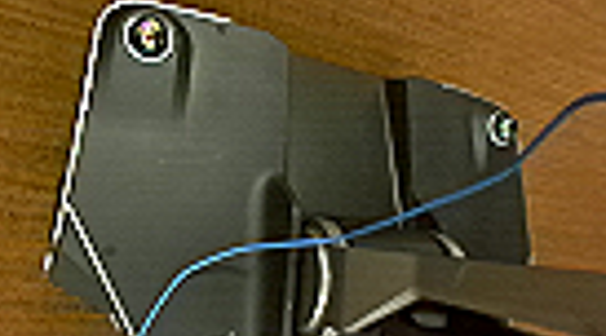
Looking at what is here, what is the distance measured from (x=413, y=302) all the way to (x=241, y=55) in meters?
0.336

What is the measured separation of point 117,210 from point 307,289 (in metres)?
0.201

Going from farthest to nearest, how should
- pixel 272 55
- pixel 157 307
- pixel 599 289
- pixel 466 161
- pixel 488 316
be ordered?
pixel 466 161, pixel 272 55, pixel 157 307, pixel 488 316, pixel 599 289

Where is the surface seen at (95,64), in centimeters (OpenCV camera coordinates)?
(-21.4, -10.7, 41.0)

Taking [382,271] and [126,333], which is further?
[126,333]

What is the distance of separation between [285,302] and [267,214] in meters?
0.097

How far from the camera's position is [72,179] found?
0.378 meters

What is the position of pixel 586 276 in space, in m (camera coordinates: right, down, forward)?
(0.145, 0.056, 0.210)

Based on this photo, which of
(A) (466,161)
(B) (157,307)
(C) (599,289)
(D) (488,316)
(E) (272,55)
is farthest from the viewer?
(A) (466,161)

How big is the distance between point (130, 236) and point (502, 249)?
52.9 cm

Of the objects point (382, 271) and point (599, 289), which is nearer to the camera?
point (599, 289)

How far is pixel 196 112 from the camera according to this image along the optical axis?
445 millimetres

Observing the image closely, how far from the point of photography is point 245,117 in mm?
469

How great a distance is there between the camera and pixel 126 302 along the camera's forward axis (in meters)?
0.367

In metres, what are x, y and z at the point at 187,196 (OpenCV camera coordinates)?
(-0.121, 0.030, 0.417)

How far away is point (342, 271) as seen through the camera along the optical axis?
0.365m

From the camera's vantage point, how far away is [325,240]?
37.5 centimetres

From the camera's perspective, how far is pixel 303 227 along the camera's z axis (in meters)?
0.420

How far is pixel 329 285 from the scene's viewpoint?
37.0cm

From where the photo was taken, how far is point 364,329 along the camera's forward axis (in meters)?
0.344

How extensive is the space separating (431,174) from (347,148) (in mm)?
127

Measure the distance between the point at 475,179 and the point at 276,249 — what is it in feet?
1.186

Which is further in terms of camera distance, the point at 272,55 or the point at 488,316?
the point at 272,55
